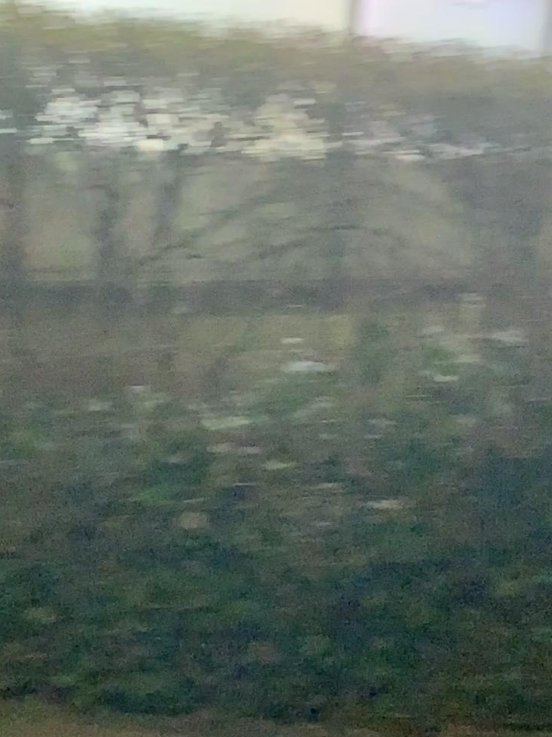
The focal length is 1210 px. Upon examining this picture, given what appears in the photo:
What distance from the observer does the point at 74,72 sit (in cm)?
218

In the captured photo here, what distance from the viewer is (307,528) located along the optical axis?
251 centimetres

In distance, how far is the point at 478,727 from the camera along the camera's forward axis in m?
2.64

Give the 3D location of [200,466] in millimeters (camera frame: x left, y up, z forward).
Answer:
(159, -203, 2510)

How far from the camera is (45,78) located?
2181 mm

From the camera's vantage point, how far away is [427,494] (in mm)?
2469

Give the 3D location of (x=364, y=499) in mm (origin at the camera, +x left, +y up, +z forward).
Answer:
(-182, -270, 2489)

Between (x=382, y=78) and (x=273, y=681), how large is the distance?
126 cm

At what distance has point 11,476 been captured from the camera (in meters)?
2.53

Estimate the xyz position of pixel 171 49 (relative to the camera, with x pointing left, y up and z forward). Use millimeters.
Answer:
(189, 572, 2200)

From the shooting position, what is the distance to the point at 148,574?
8.26ft

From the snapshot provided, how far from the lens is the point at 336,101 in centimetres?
221

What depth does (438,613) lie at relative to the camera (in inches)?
100
